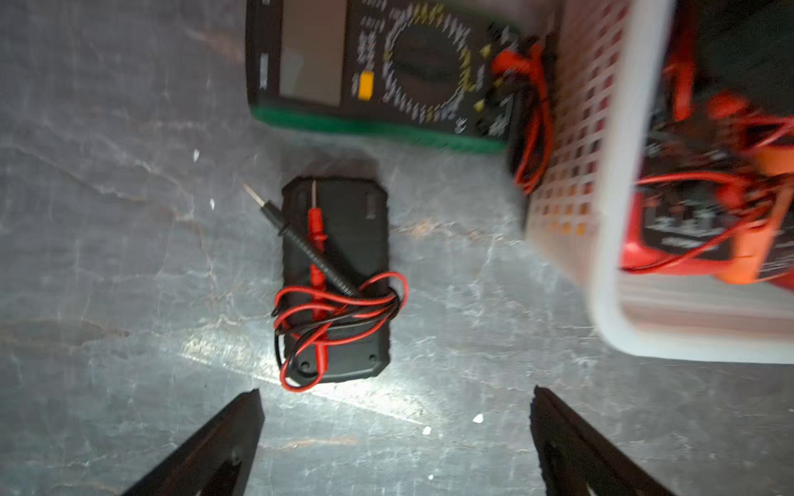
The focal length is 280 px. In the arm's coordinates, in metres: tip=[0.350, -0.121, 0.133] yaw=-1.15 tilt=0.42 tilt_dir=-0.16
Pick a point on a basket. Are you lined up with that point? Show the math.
Basket: pixel (571, 171)
Going straight down, the gripper lands at: (365, 323)
Error right in the image ≈ 0.123 m
Error up in the image ≈ 0.083 m
Image right, in the arm's axes = (cos(yaw), sin(yaw)) = (cos(-1.15), sin(-1.15)) = (0.408, -0.913)
Image up, in the arm's axes = (-sin(yaw), cos(yaw)) = (0.913, 0.408)
Move = error right · image right + error up · image up = 0.123 · (0.408, -0.913) + 0.083 · (0.913, 0.408) = (0.126, -0.078) m
New position = tip + move = (0.350, -0.121) + (0.126, -0.078) = (0.476, -0.199) m
Distance to move = √(0.126² + (-0.078)²) = 0.148 m
Lined up (within 0.02 m)? 0.148 ≥ 0.02, so no
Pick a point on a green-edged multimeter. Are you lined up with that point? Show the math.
Green-edged multimeter: pixel (378, 73)
Going straight down, the gripper lands at: (365, 323)
Error right in the image ≈ 0.012 m
Error up in the image ≈ 0.137 m
Image right, in the arm's axes = (cos(yaw), sin(yaw)) = (cos(-1.15), sin(-1.15)) = (0.408, -0.913)
Image up, in the arm's axes = (-sin(yaw), cos(yaw)) = (0.913, 0.408)
Move = error right · image right + error up · image up = 0.012 · (0.408, -0.913) + 0.137 · (0.913, 0.408) = (0.130, 0.045) m
New position = tip + move = (0.350, -0.121) + (0.130, 0.045) = (0.480, -0.076) m
Distance to move = √(0.130² + 0.045²) = 0.138 m
Lined up (within 0.02 m)? 0.138 ≥ 0.02, so no
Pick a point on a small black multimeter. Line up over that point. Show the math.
Small black multimeter: pixel (340, 275)
Going straight down, the gripper lands at: (365, 323)
Error right in the image ≈ -0.013 m
Error up in the image ≈ 0.027 m
Image right, in the arm's axes = (cos(yaw), sin(yaw)) = (cos(-1.15), sin(-1.15)) = (0.408, -0.913)
Image up, in the arm's axes = (-sin(yaw), cos(yaw)) = (0.913, 0.408)
Move = error right · image right + error up · image up = -0.013 · (0.408, -0.913) + 0.027 · (0.913, 0.408) = (0.019, 0.023) m
New position = tip + move = (0.350, -0.121) + (0.019, 0.023) = (0.369, -0.098) m
Distance to move = √(0.019² + 0.023²) = 0.030 m
Lined up before moving (within 0.02 m)? 0.030 ≥ 0.02, so no
